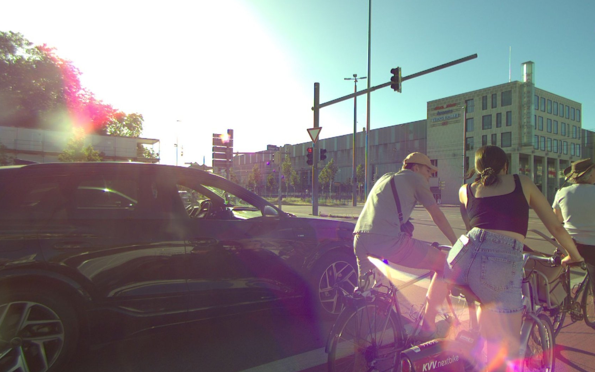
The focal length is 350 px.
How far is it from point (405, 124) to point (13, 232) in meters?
81.7

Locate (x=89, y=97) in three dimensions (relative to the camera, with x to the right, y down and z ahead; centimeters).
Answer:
(-3002, -1223, 5033)

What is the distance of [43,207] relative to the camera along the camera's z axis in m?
2.76

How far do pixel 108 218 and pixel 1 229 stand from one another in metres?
0.69

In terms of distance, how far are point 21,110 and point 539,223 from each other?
2306 inches

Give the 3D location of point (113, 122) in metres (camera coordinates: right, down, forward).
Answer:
(-36.32, -12.00, 68.98)

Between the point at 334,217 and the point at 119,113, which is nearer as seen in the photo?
the point at 334,217

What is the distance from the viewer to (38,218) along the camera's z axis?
2.60 meters

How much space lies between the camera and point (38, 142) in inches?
1593

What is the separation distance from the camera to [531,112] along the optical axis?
209ft

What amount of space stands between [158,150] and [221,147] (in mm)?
18829

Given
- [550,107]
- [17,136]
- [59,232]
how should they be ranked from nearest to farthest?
[59,232], [17,136], [550,107]

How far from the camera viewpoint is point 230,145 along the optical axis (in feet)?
109

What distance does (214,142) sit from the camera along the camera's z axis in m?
32.6

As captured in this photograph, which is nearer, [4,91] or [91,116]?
[4,91]

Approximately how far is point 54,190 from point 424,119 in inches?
3099

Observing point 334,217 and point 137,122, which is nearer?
point 334,217

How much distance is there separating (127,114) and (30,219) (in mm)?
70569

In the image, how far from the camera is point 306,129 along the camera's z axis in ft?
54.1

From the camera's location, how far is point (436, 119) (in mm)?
71934

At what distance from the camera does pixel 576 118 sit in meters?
73.7

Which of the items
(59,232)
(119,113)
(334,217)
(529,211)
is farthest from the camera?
(119,113)

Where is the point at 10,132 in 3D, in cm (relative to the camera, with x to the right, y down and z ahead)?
(-3216, -574, 3918)
